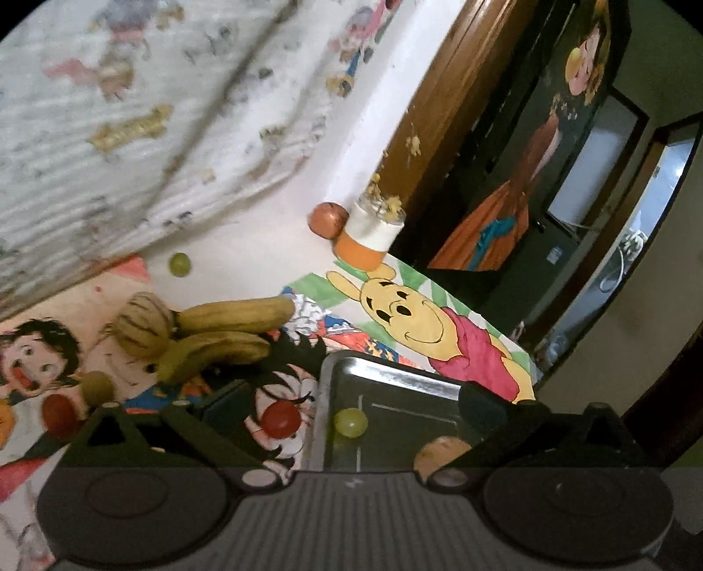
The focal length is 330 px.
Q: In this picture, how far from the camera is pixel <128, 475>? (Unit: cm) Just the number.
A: 5.0
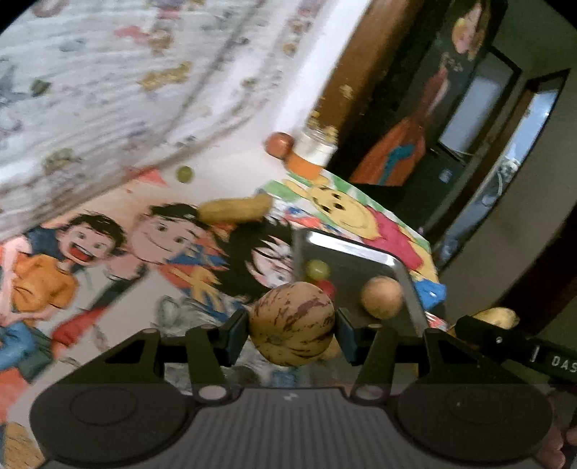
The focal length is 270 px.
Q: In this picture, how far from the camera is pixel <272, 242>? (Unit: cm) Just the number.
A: 36.2
